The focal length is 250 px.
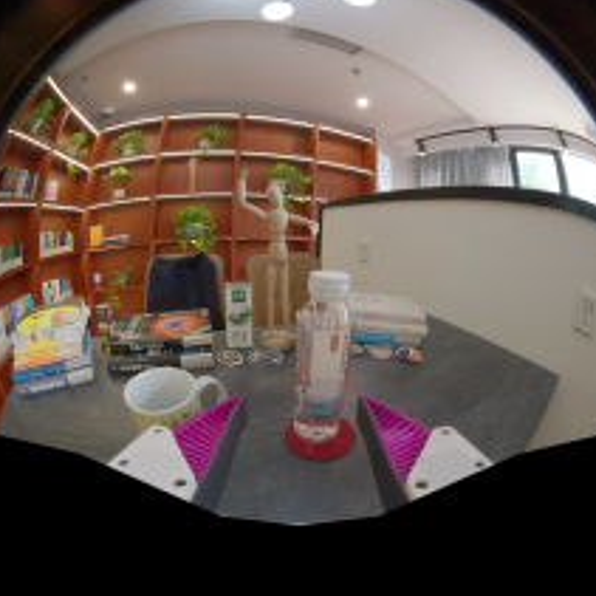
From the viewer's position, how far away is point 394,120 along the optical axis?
2.02 metres

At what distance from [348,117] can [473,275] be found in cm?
249.2

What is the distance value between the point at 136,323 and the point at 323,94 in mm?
2403

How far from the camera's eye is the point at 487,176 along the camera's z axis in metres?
1.78

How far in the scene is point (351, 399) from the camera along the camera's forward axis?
13.48 inches

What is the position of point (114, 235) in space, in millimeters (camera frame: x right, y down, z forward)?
(-1927, -657, 1983)

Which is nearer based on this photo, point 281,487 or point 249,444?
point 281,487

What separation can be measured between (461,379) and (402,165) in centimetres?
307.3

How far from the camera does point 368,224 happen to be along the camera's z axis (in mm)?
1024

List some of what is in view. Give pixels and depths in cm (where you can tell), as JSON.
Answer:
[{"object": "white partition", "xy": [521, 269]}, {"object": "clear plastic water bottle", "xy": [323, 354]}, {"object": "red coaster", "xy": [323, 439], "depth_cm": 24.1}, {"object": "grey table", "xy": [464, 382], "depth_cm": 35.4}, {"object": "white mug", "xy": [162, 394], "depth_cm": 22.9}]

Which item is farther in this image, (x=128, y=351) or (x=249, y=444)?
(x=128, y=351)

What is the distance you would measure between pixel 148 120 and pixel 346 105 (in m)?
2.03

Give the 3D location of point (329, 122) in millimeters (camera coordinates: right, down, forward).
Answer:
(344, -1986, 2258)

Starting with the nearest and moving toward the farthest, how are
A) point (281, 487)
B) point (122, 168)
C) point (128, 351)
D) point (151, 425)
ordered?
1. point (151, 425)
2. point (281, 487)
3. point (128, 351)
4. point (122, 168)

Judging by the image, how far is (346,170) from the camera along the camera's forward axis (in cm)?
264.7

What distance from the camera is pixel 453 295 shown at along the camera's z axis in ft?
2.12

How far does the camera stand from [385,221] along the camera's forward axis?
0.92 metres

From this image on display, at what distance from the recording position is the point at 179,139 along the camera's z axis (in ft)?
6.42
